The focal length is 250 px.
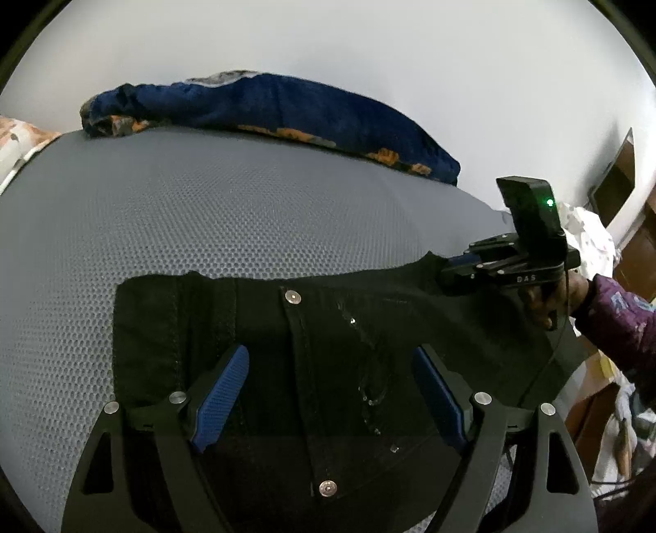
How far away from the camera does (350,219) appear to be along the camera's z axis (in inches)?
12.17

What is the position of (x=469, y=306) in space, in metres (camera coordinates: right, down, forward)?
(0.153, 0.029, 0.239)

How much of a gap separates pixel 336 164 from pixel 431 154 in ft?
0.835

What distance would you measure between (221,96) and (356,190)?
0.891 ft

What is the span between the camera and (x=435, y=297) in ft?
0.755

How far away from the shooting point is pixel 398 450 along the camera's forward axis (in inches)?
5.25

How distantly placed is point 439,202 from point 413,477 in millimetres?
493

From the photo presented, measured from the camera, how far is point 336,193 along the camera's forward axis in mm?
339

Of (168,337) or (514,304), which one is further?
(514,304)

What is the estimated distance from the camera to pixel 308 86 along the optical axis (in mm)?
346

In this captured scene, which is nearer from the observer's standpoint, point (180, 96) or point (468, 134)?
point (180, 96)

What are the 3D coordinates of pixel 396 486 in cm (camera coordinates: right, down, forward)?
(4.4, 13.0, 11.5)

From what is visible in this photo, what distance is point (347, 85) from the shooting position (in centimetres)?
41.0

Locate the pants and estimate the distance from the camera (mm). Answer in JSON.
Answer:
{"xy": [328, 328], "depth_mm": 156}

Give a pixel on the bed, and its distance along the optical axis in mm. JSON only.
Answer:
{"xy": [246, 213], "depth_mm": 252}

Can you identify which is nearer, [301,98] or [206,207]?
[206,207]

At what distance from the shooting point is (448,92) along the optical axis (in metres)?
0.428

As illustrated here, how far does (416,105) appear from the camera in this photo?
18.10 inches

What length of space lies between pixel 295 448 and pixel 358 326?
0.293 ft
